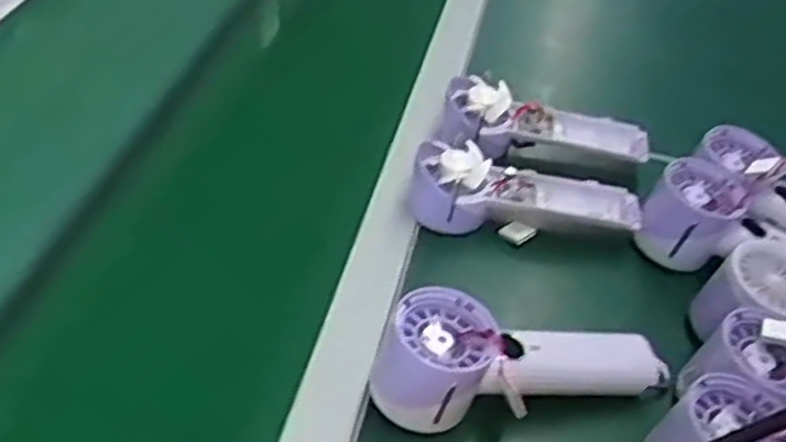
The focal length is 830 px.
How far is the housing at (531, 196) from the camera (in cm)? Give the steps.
Opposite edges: (407, 199), (638, 199)
Real span ≈ 18.1 cm
Apparent span = 638 − 407 = 231 px
Distance = focal length × real span ÷ apparent span = 830 × 18.1 ÷ 231 = 65.0 cm
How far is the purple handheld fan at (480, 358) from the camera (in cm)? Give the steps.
Opposite edges: (393, 313), (669, 381)
Real span ≈ 17.6 cm
Apparent span = √((669 − 393)² + (381 − 313)²) = 284 px
Distance = focal length × real span ÷ apparent span = 830 × 17.6 ÷ 284 = 51.4 cm
